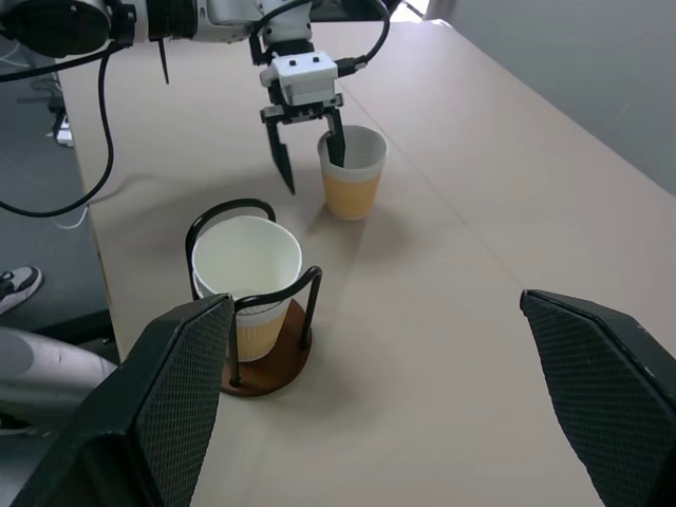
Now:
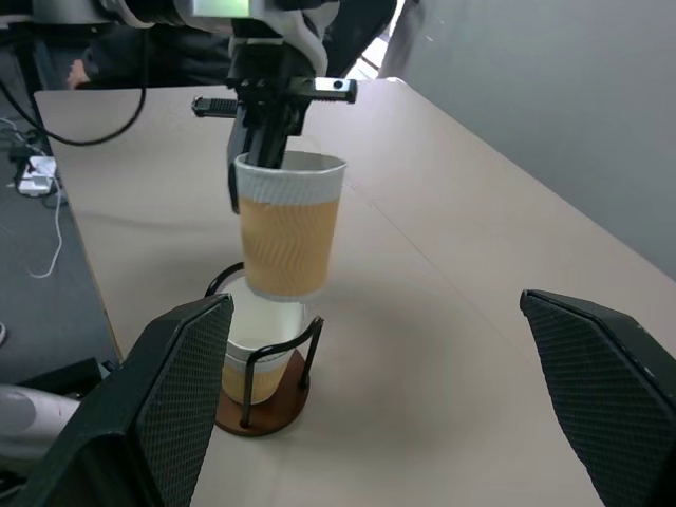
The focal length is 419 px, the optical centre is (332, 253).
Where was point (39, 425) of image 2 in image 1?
[36, 370]
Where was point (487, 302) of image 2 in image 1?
[525, 268]
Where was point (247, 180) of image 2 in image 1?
moved
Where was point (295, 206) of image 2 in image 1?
moved
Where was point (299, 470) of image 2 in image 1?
[292, 437]
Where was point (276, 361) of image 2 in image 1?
[269, 313]
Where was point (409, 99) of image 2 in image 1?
[454, 45]
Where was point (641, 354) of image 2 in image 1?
on the gripper
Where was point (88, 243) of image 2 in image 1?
[87, 181]
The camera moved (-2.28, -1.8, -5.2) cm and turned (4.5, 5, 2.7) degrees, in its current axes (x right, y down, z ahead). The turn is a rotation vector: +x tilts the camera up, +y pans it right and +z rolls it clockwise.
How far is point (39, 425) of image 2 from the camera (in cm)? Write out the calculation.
Same point in image 1: (36, 370)
Lens distortion: small
Without the rotation = (36, 370) rotated by (-4.5, -5, -2.7) degrees = (-25, 432)
Disparity in x = -25 - 39 = -64 px
Pixels from centre = -25 - 332 = -357 px
Depth = (focal length · move right - pixels from centre · move ahead) / disparity = (419 · (-2.28) - (-357) · (-5.2)) / (-64) = (-955.32 - 1856.4) / (-64) = -2811.72 / (-64) = 43.9 cm
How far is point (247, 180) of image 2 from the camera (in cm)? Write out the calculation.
Same point in image 1: it moved, so can't triangulate
Depth by eye ≈ 24.2 cm
